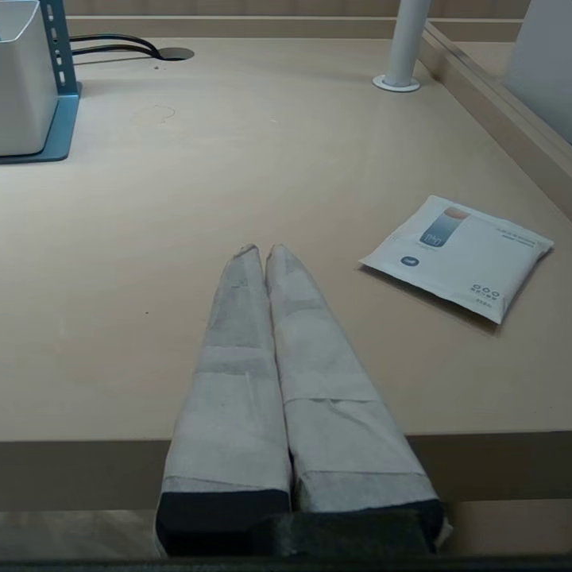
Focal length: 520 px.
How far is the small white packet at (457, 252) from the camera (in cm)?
36.6
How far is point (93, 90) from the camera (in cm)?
62.1
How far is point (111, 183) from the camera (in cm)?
46.2
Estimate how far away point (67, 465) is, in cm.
28.9
